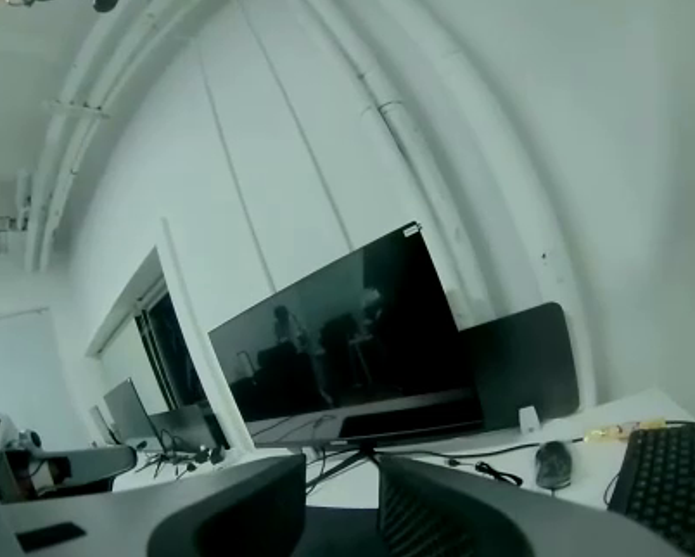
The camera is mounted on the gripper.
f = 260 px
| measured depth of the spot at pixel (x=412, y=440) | 430 millimeters |
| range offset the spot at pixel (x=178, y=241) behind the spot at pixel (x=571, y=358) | 673 millimeters |
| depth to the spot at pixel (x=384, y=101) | 613 millimeters |
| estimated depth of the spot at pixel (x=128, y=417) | 965 millimeters |
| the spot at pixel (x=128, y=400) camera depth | 913 millimeters |
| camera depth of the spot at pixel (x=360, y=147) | 717 millimeters |
